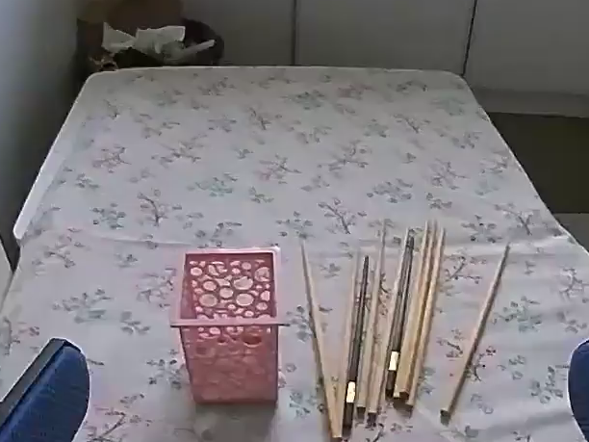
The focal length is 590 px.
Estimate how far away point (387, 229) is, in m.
0.62
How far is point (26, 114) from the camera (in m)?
0.82
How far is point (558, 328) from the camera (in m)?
0.51
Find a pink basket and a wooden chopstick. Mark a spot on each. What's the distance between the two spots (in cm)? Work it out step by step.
Pink basket: pixel (227, 358), depth ≈ 40.7 cm
Wooden chopstick: pixel (473, 345), depth ≈ 49.4 cm
Offset across the image ≈ 19.9 cm
Depth offset = 49.4 − 40.7 = 8.7 cm
Total distance = √(offset across the image² + depth offset²) = √(19.9² + 8.7²) = 21.7 cm
